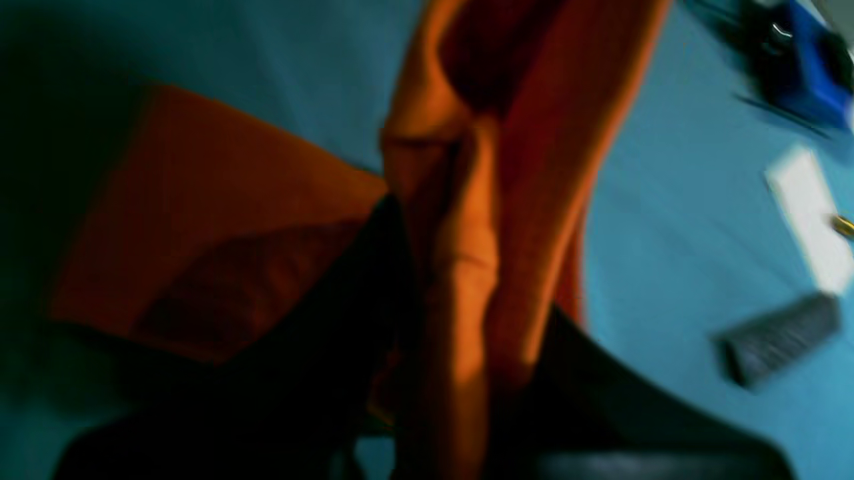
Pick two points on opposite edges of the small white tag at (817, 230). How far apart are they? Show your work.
True size ≈ 14.0 cm
Edges: (785, 154), (843, 290)
Size in pixels = sqrt((843 - 785)^2 + (290 - 154)^2) = 148 px
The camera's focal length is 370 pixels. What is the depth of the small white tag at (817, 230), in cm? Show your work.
Distance = focal length * true size / size in pixels = 370 * 14.0 / 148 = 35.0 cm
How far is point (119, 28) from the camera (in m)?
0.174
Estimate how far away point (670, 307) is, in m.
0.268
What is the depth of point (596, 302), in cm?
24.9
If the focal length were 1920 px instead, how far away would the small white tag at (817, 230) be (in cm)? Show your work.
Distance = focal length * true size / size in pixels = 1920 * 14.0 / 148 = 181.6 cm
